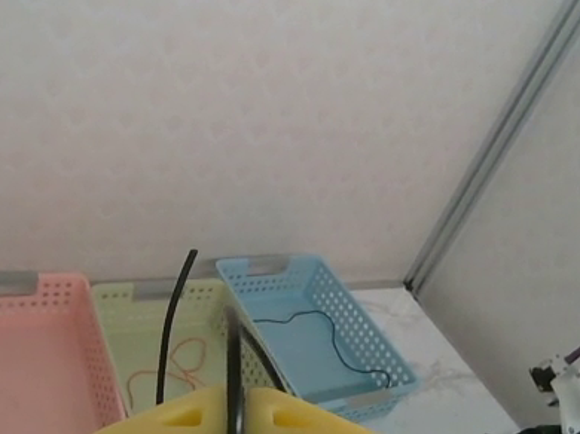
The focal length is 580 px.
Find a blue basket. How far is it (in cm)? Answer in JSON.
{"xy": [275, 289], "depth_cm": 99.5}
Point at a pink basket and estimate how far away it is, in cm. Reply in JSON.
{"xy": [15, 381], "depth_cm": 72.5}
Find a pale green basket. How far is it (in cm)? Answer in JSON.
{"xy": [131, 309], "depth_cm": 83.0}
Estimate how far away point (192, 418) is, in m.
0.082
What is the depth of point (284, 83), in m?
0.787
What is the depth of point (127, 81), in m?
0.702
